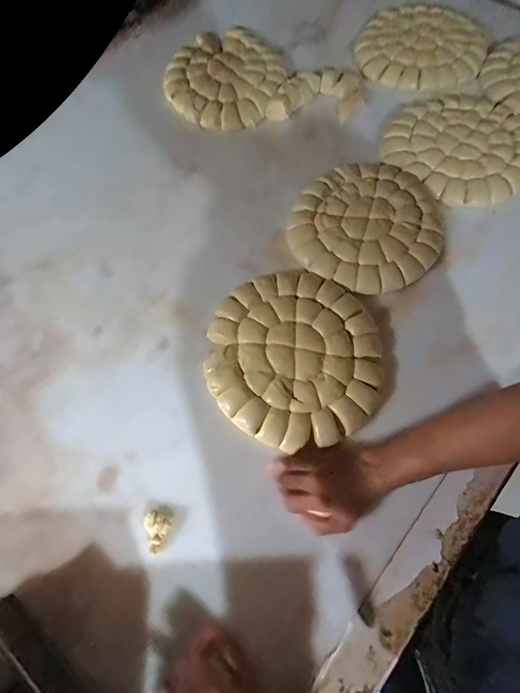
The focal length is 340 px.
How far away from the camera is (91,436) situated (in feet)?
1.709

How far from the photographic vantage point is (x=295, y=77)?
75.6 centimetres

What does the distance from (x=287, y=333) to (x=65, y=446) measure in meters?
0.378

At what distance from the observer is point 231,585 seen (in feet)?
1.495

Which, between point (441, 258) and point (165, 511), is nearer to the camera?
point (165, 511)

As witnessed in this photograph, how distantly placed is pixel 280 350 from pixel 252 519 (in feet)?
0.821

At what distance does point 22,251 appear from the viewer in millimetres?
646

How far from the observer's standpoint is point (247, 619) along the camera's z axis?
1.437 ft

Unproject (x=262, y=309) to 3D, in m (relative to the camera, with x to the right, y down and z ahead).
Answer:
(0.004, -0.060, 0.554)

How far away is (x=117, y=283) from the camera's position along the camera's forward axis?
24.47 inches

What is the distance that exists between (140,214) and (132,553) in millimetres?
564

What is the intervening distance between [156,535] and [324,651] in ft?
0.842

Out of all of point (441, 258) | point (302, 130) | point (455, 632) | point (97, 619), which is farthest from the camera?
point (302, 130)

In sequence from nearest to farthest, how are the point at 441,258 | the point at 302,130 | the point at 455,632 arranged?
the point at 455,632 → the point at 441,258 → the point at 302,130

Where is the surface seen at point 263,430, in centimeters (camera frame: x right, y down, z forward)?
(0.5, 12.3, 50.4)

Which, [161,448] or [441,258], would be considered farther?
[441,258]

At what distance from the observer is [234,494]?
1.655 ft

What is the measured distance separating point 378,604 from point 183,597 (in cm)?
25.3

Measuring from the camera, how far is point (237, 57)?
2.531ft

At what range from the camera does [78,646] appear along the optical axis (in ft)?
1.446

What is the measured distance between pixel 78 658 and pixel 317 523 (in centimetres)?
34.7

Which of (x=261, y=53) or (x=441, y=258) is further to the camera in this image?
(x=261, y=53)

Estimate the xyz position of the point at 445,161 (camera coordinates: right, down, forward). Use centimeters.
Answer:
(35.3, -35.1, 64.9)
